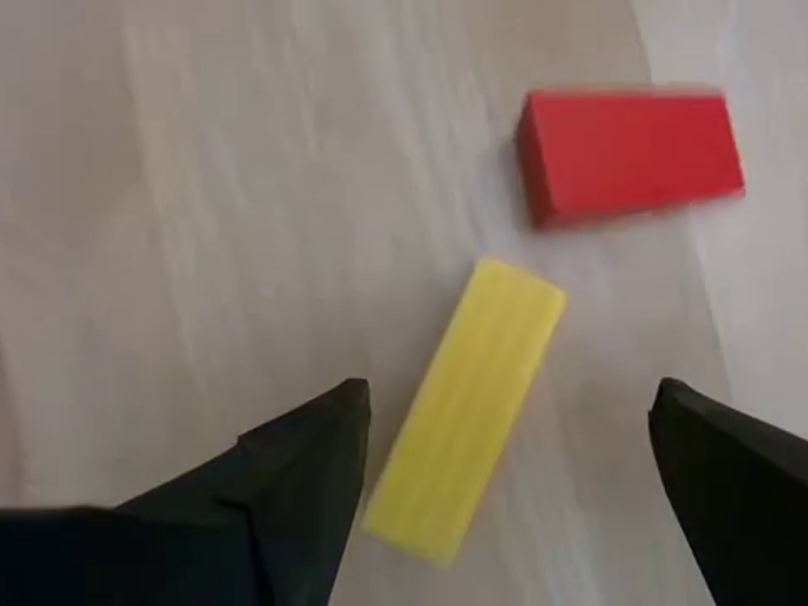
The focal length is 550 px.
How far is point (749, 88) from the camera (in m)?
0.153
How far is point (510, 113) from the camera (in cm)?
15.1
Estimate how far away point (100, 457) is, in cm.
14.2
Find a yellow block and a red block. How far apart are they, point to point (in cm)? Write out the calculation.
Yellow block: at (467, 404), depth ≈ 13.1 cm
Red block: at (632, 154), depth ≈ 13.4 cm
Difference across the image ≈ 7.3 cm
Depth difference = 13.4 − 13.1 = 0.3 cm
Total distance = √(difference across the image² + depth difference²) = √(7.3² + 0.3²) = 7.3 cm
